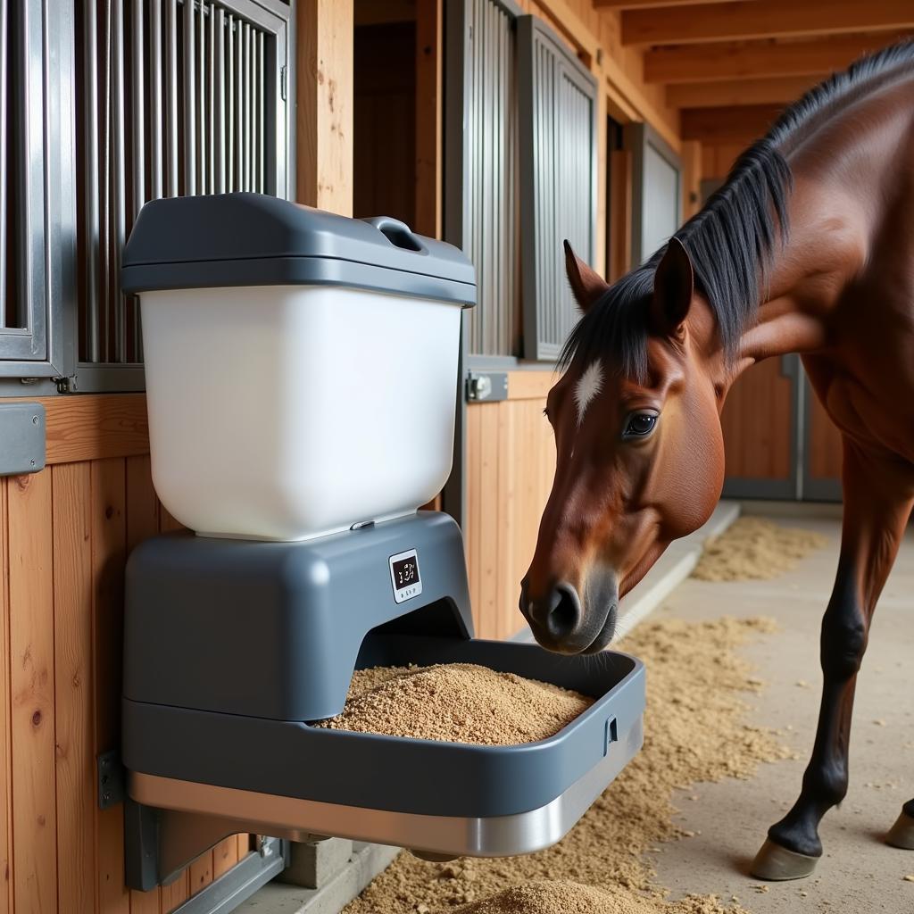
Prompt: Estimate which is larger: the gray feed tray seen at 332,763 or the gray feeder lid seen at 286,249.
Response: the gray feed tray

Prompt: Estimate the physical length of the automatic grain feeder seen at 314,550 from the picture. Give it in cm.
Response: 77 centimeters

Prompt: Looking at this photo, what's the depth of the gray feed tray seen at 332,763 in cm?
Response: 178 centimeters

